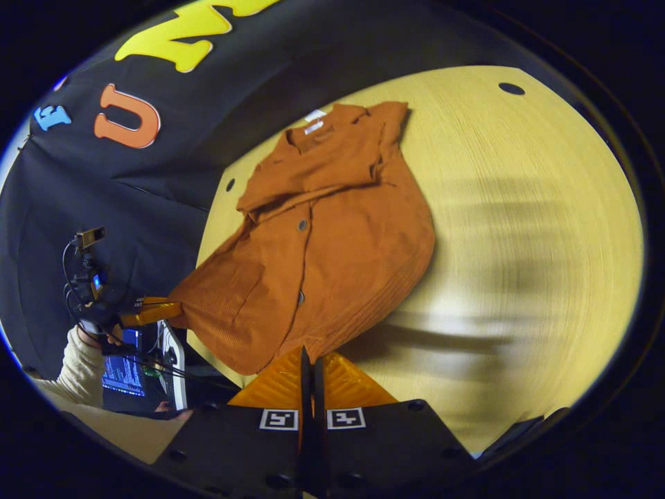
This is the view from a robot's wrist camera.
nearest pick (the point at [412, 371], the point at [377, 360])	point at [412, 371]
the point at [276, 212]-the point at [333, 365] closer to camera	point at [333, 365]
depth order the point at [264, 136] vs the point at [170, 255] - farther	point at [170, 255]
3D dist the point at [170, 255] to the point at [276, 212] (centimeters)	87.7
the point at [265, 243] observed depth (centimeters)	42.3
